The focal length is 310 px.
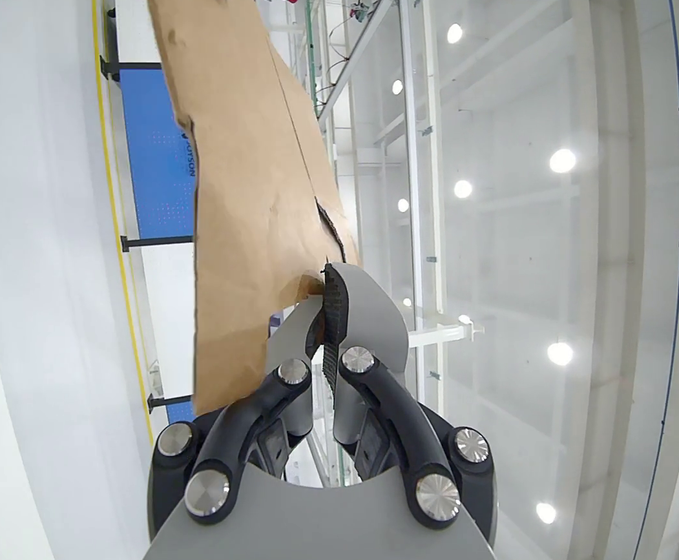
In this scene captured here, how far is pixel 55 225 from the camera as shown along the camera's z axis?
1.522m

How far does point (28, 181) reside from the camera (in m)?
1.336

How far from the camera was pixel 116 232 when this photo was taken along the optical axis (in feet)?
7.385

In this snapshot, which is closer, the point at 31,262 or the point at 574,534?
the point at 31,262

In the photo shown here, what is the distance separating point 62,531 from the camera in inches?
49.46

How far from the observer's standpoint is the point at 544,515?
364.6 centimetres

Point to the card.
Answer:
(244, 143)

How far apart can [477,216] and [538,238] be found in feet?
2.939

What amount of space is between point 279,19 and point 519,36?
355.4 cm

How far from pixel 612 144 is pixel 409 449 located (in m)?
3.808

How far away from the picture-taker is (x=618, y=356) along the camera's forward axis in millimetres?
3109

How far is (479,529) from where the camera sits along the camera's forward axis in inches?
2.17

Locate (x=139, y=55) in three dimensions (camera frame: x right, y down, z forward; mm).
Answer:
(-1609, -1782, 2344)

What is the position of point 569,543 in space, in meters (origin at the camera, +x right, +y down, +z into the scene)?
(2.721, 3.122, 3.378)

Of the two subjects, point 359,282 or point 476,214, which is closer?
point 359,282

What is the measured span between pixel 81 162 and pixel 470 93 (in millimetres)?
4126

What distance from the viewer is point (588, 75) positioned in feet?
8.405

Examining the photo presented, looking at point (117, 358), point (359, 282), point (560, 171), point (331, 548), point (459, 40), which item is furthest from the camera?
point (459, 40)
